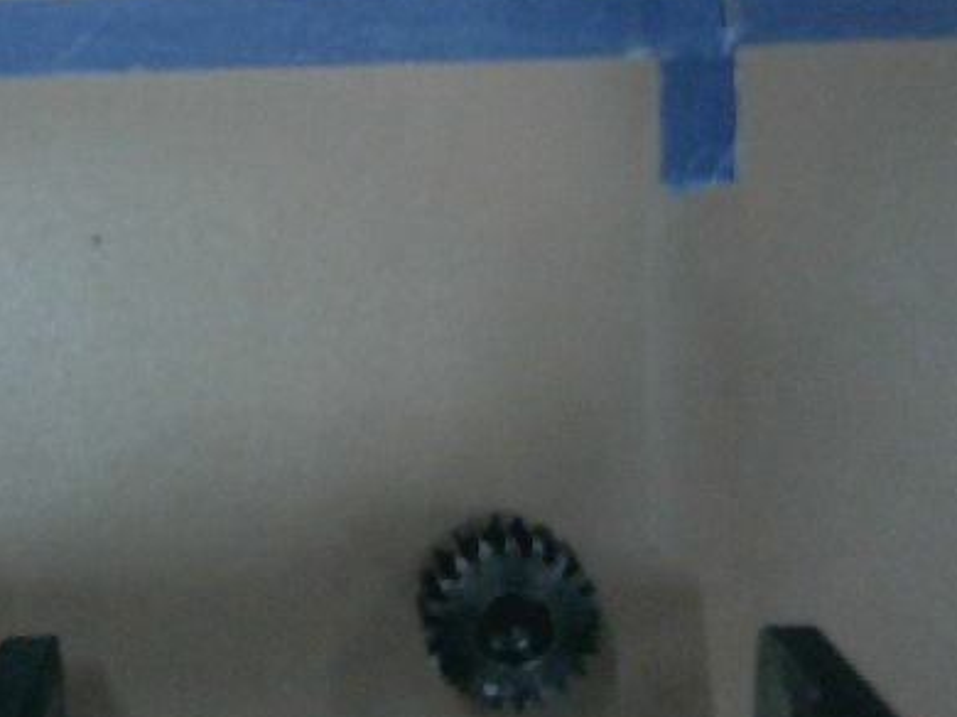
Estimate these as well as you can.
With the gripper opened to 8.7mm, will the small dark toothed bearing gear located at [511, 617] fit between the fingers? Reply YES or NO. NO
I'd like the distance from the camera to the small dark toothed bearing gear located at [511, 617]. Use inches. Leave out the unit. 5.5
